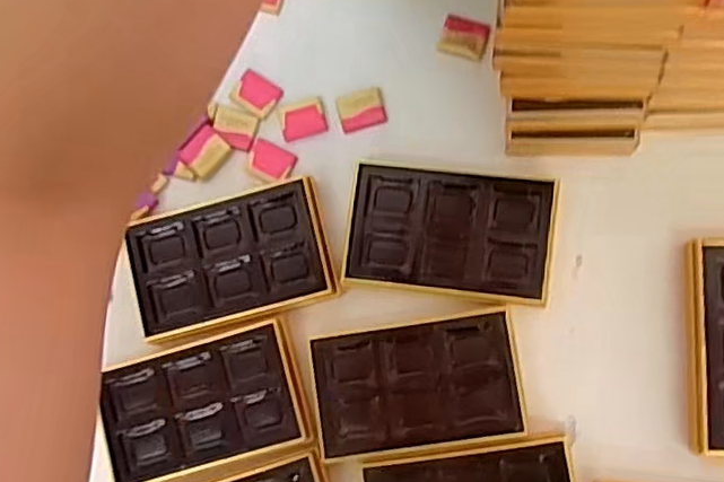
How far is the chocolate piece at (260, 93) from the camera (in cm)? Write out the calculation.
Edges: (237, 81), (277, 106)
Real size ≈ 4.1 cm
Size in pixels = √((277 - 237)² + (106 - 81)²) = 47 px
Focal length ≈ 700 px
Depth = focal length · real size / size in pixels = 700 · 4.1 / 47 = 61.1 cm
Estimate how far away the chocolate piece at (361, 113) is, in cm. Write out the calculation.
Edges: (338, 117), (385, 103)
Real size ≈ 4.2 cm
Size in pixels = √((385 - 338)² + (117 - 103)²) = 49 px
Depth = focal length · real size / size in pixels = 700 · 4.2 / 49 = 60.0 cm
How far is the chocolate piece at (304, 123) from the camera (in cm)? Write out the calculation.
Edges: (281, 127), (326, 114)
Real size ≈ 4.1 cm
Size in pixels = √((326 - 281)² + (127 - 114)²) = 47 px
Depth = focal length · real size / size in pixels = 700 · 4.1 / 47 = 61.1 cm
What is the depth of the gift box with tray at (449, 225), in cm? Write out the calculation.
Edges: (350, 219), (552, 244)
Real size ≈ 16.6 cm
Size in pixels = √((552 - 350)² + (244 - 219)²) = 204 px
Depth = focal length · real size / size in pixels = 700 · 16.6 / 204 = 57.0 cm
